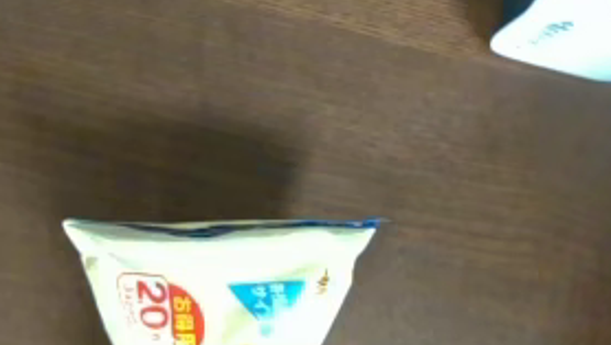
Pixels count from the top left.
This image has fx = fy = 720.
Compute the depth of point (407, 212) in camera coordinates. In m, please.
Looking through the camera, point (407, 212) is about 0.376 meters away.
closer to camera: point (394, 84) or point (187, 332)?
Depth-wise, of point (394, 84) and point (187, 332), the nearer is point (187, 332).
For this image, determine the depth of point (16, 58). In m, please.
The estimated depth of point (16, 58) from the camera is 0.326 meters.
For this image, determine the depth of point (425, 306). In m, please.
The distance between the lens and point (425, 306) is 0.376 meters.
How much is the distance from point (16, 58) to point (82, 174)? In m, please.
The estimated distance from point (82, 174) to point (16, 58) is 0.062 meters.
